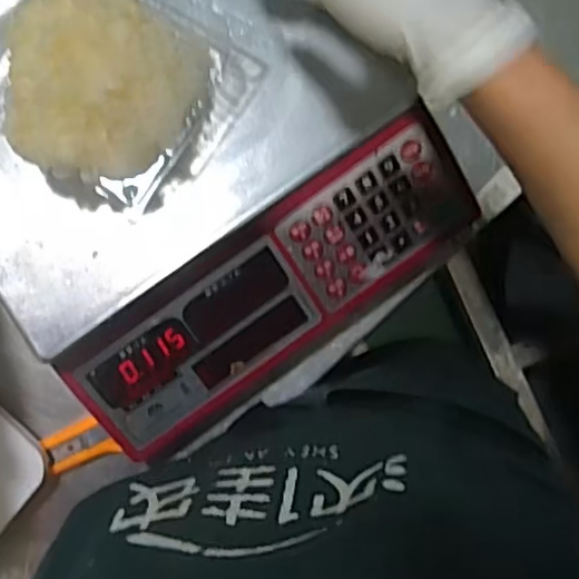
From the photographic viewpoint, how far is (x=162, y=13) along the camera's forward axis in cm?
43.6

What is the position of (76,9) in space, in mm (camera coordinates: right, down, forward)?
(-117, -155, 370)

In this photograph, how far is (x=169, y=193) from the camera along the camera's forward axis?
0.439 m

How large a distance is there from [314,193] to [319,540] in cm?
24.0

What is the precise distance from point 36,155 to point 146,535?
20.7 cm

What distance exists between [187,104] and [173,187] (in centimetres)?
5.7

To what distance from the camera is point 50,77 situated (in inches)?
14.23

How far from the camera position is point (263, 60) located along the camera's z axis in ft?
1.471

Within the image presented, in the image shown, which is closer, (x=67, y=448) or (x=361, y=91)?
(x=361, y=91)

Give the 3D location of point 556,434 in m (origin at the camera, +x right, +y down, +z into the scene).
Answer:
(0.383, 0.214, 1.184)

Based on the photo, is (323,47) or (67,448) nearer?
(323,47)

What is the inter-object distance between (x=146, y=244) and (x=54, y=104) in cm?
10.8

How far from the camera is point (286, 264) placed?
48.5 cm

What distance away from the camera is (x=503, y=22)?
0.316 meters

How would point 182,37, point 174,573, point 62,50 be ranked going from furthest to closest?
point 182,37, point 62,50, point 174,573

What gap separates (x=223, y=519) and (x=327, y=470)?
0.056 m

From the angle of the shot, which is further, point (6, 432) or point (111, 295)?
point (6, 432)

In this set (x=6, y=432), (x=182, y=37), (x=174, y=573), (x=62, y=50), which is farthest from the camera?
(x=6, y=432)

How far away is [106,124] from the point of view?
14.97 inches

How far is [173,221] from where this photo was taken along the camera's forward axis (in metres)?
0.437

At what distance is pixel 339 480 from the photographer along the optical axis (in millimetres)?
341

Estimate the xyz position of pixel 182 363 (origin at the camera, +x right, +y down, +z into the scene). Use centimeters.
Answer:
(-7.5, 5.0, 48.2)

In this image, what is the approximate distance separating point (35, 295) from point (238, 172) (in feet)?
0.490
